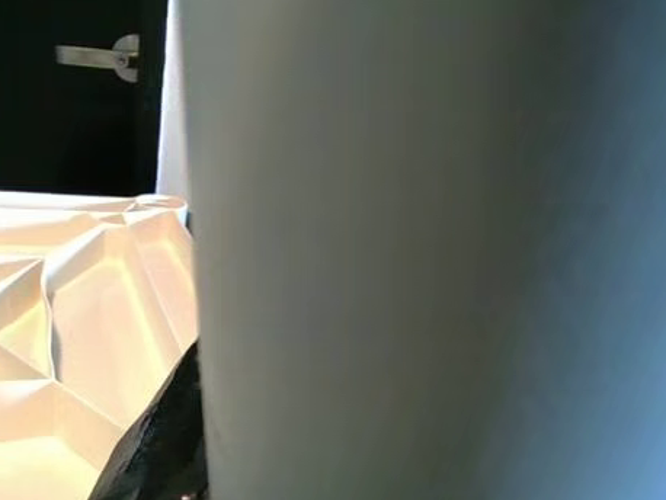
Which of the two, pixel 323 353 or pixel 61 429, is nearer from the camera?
pixel 323 353

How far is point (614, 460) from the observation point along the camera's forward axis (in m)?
0.055

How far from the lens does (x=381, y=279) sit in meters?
0.053

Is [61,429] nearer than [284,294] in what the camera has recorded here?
No

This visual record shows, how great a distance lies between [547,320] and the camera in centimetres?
5.1

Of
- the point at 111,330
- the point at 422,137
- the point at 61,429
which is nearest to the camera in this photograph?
the point at 422,137

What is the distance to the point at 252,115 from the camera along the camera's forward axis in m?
0.057

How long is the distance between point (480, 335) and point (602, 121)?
2.0 cm

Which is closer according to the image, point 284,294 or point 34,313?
point 284,294

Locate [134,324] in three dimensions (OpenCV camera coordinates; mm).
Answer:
(-125, 47, 365)

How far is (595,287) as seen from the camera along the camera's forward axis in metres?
0.050

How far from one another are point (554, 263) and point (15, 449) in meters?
0.256

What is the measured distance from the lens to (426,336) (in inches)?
2.07

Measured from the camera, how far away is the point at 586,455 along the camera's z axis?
0.055 meters

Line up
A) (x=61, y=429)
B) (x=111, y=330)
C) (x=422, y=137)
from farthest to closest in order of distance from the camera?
(x=111, y=330), (x=61, y=429), (x=422, y=137)

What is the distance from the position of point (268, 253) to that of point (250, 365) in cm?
1.2

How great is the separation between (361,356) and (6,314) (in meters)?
0.354

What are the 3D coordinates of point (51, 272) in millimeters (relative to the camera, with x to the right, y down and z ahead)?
(-199, 16, 411)

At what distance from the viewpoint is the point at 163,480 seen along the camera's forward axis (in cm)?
6.5

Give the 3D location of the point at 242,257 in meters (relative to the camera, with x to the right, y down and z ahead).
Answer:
(-0.010, 0.001, 0.061)

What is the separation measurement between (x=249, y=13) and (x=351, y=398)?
0.038 metres

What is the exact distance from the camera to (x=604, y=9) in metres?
0.044
